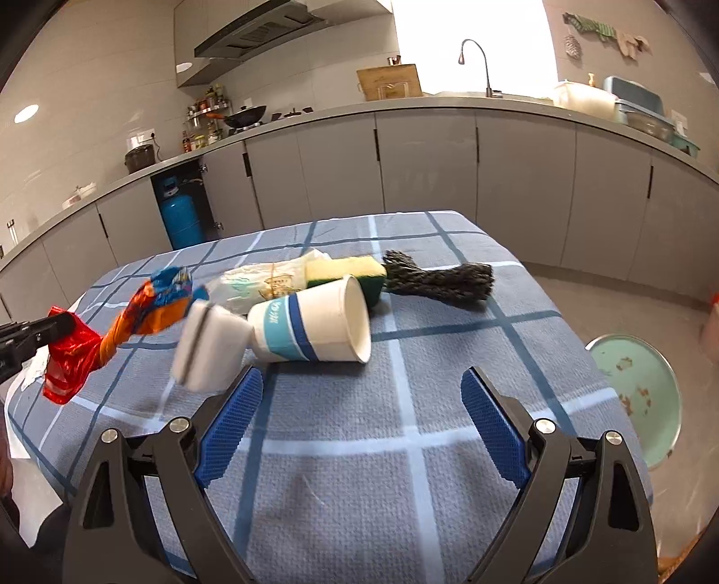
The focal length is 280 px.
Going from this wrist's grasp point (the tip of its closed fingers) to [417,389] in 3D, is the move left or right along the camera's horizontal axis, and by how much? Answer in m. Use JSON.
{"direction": "right", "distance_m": 0.040}

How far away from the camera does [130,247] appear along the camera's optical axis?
117.2cm

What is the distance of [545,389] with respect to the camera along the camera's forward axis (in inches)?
6.41

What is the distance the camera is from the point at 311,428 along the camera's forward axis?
17.2cm

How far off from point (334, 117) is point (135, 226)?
1.259 meters

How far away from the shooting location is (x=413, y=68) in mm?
1115

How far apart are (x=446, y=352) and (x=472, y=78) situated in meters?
1.621

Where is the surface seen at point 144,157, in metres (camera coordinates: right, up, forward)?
(-1.424, 0.913, 1.249)

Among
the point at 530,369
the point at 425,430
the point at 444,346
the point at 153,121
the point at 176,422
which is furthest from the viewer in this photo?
the point at 153,121

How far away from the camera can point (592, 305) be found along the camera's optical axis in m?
0.888

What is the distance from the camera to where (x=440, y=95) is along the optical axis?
1.247 metres

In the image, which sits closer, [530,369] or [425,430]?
[425,430]

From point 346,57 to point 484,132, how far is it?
1.146m

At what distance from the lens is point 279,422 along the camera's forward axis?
178 millimetres

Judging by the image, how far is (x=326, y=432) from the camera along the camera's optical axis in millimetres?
168

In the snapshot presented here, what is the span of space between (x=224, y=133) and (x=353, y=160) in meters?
1.499

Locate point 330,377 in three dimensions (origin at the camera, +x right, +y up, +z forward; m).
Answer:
(-0.023, -0.064, 0.211)

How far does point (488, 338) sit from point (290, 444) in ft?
0.585

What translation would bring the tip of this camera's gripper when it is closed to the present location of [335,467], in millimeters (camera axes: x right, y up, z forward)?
(-16, -69, 16)

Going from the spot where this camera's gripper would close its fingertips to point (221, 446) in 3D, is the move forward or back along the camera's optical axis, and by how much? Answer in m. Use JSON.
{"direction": "back", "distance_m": 0.058}

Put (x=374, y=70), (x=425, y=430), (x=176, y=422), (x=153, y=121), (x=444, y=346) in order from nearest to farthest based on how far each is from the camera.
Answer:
(x=176, y=422) < (x=425, y=430) < (x=444, y=346) < (x=374, y=70) < (x=153, y=121)

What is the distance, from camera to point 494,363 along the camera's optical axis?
0.196m

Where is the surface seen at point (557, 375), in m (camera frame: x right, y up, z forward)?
(0.154, -0.062, 0.169)

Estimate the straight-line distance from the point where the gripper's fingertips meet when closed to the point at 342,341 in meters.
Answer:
0.058

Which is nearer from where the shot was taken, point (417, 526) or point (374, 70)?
point (417, 526)

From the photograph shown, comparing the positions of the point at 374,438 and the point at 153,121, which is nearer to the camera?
the point at 374,438

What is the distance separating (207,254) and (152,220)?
4.313 feet
